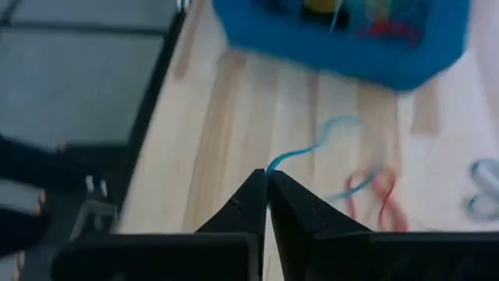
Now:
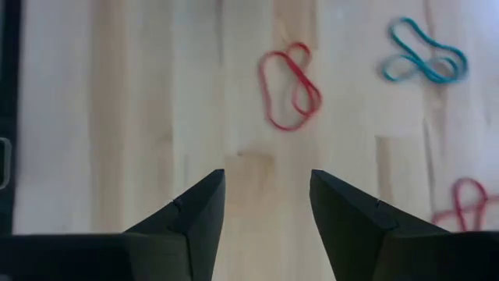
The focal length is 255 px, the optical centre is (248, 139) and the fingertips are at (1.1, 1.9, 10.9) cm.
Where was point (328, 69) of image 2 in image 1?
[413, 196]
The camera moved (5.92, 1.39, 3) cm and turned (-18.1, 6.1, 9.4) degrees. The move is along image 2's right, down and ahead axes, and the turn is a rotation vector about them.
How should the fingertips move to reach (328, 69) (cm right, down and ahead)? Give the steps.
Same point in image 1: (413, 196)
Lens distortion: small
Without the rotation = (413, 196) rotated by (18.1, -6.1, -9.4) degrees = (376, 90)
Shift in x = 376 - 328 = 48 px
Pixels from centre = 376 - 248 = 128 px
Depth = (focal length · move right - pixels from centre · move ahead) / shift = (255 · 5.92 - 128 · 3) / 48 = (1509.6 - 384) / 48 = 1125.6 / 48 = 23.4 cm
Right of the camera ≈ 7.4 cm
Down from the camera ≈ -6.6 cm
From the fingertips = (right, down, depth) - fingertips = (7.4, -6.6, 23.4) - (1.1, 1.9, 10.9) = (6.3, -8.5, 12.5) cm
Is that point where the fingertips would close? no
